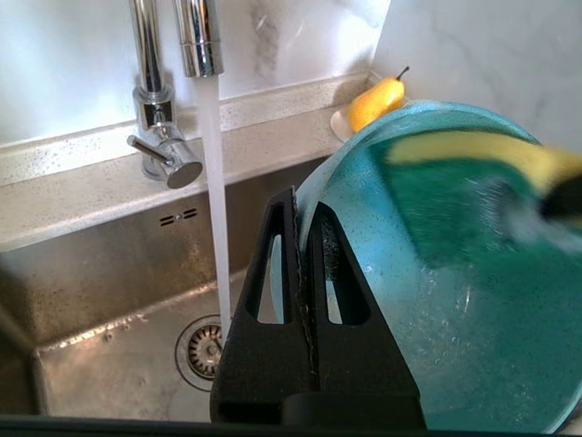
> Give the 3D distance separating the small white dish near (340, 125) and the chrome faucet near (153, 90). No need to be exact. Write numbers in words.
thirty-one centimetres
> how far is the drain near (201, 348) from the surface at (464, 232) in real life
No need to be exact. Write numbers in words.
forty-six centimetres
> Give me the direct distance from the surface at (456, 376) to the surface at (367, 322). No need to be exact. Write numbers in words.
nine centimetres
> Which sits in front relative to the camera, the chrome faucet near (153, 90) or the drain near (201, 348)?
the chrome faucet
